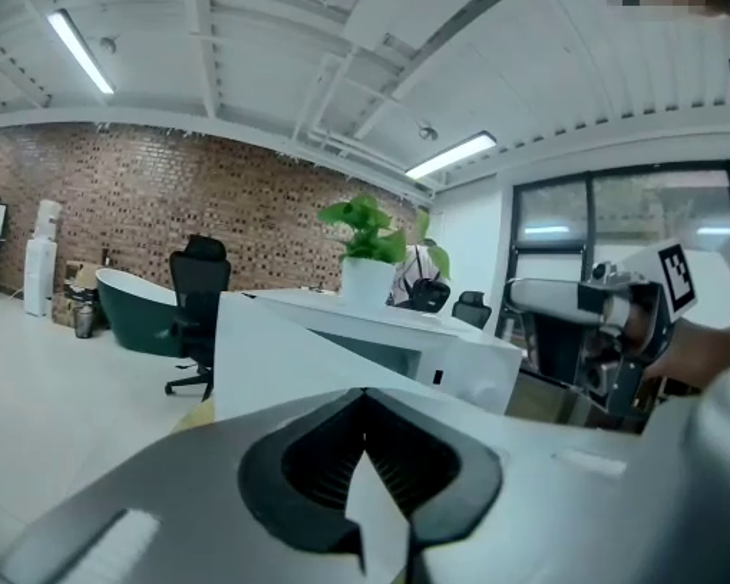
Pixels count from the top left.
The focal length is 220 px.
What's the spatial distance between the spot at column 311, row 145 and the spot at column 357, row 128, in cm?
Around 64.6 centimetres.
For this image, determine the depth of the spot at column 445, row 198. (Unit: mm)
Around 3192 millimetres.
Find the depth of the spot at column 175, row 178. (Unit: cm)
Around 183.1 centimetres.
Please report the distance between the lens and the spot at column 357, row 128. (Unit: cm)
Around 220.1 centimetres.
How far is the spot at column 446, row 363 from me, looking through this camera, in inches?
Around 11.0 inches.
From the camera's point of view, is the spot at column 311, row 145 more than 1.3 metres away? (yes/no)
Yes.
